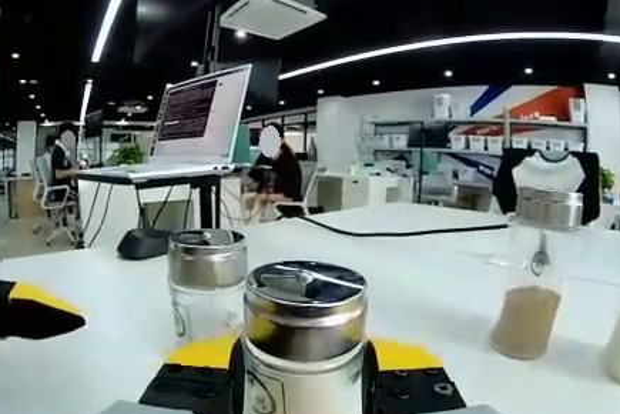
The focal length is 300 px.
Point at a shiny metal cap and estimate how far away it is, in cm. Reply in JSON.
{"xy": [304, 316], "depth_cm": 8.7}
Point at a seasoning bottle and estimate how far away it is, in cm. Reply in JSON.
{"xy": [549, 216], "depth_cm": 14.6}
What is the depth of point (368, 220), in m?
0.704
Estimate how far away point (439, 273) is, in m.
0.348
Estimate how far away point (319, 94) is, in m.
5.592
